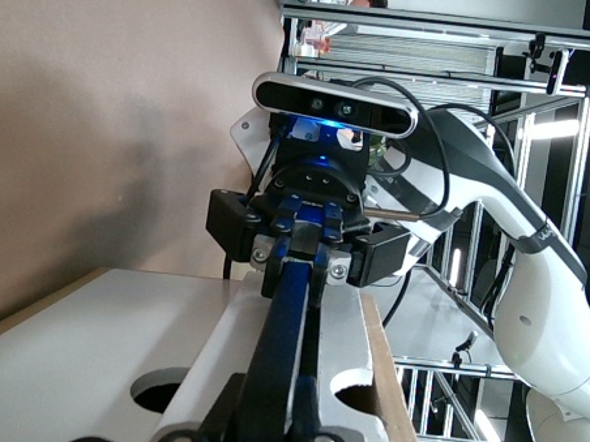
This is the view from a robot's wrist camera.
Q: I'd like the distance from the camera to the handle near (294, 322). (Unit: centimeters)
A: About 17.5 cm from the camera.
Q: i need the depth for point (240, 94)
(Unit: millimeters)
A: Its depth is about 889 mm.
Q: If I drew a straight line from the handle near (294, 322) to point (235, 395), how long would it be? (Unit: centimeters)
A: It's about 3.5 cm.
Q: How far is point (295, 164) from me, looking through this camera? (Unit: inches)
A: The camera is 13.2 in from point (295, 164).
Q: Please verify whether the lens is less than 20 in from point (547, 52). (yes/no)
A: No
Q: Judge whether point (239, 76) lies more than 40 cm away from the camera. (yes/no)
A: Yes
